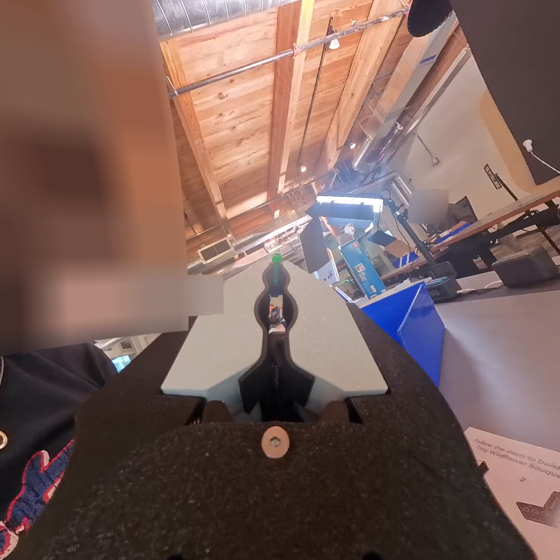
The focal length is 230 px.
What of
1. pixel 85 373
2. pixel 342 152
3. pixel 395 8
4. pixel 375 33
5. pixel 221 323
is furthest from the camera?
pixel 342 152

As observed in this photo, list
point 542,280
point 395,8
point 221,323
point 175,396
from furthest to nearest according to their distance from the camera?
point 395,8 → point 542,280 → point 221,323 → point 175,396

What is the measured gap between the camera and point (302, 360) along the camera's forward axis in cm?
7.2

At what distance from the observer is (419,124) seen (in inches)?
182.25

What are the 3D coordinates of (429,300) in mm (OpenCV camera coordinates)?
(297, 41, 468)

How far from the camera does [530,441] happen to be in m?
0.192

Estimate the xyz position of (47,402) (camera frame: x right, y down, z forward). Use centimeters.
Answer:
(-18.3, 9.6, 18.5)

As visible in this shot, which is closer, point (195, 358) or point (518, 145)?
point (195, 358)

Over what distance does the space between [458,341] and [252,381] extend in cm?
46.4

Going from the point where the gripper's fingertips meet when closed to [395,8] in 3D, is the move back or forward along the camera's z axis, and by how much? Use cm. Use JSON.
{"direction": "forward", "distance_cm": 232.9}

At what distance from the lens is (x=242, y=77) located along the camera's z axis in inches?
104.36

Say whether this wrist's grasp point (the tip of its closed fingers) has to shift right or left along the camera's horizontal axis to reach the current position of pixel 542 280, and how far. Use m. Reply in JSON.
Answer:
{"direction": "right", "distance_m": 0.495}

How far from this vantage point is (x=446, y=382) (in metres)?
0.317

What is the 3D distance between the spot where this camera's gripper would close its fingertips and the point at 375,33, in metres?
4.021

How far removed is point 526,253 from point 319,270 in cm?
103.4

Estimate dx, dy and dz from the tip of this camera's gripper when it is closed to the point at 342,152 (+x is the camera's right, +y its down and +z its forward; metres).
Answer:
(1.263, -2.583, 4.615)

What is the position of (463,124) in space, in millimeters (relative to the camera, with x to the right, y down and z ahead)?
(3071, -2616, 3942)

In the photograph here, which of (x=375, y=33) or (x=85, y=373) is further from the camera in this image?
(x=375, y=33)

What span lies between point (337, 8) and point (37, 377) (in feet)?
12.673

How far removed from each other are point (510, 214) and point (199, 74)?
2.975m

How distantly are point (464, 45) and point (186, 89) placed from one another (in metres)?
3.996

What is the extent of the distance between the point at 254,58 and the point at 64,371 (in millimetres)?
3387

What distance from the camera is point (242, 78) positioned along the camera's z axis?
2.661 metres

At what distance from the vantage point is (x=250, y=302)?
96 mm

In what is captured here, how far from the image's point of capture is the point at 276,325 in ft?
0.666

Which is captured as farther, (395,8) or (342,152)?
(342,152)

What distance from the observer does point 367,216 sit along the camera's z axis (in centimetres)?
93.3
